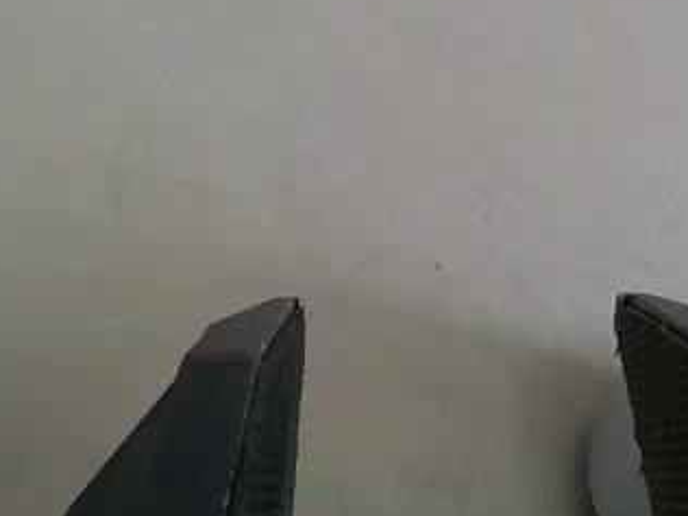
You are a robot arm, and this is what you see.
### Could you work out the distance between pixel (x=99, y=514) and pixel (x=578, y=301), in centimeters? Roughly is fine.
17 cm

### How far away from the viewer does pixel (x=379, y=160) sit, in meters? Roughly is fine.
0.21 m

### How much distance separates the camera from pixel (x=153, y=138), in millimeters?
178 mm

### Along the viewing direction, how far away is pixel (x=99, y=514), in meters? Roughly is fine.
0.07 m

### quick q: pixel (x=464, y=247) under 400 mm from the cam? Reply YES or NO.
YES

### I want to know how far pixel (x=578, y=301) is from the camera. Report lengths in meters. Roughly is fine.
0.21 m

